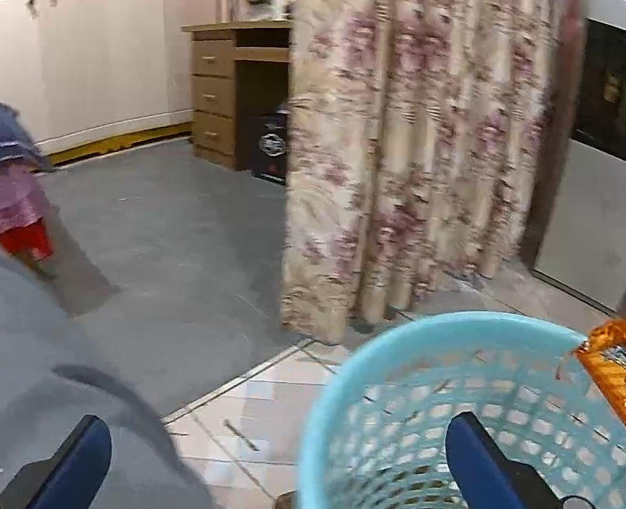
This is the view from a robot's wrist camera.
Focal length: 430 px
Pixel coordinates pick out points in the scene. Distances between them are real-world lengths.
The segment joining point <180, 84> and point <342, 415> has a length of 280 centimeters.
A straight line from point <174, 12> to point <595, 219> would be 254 centimeters long.
The distance between the lens and point <174, 12> is 233 centimeters.
The estimated depth of point <595, 219> from the camera is 117 centimeters.
Measured from the camera, point <180, 84> is 259 centimeters away.
The z-distance from the camera to point <528, 89> is 98 centimeters.
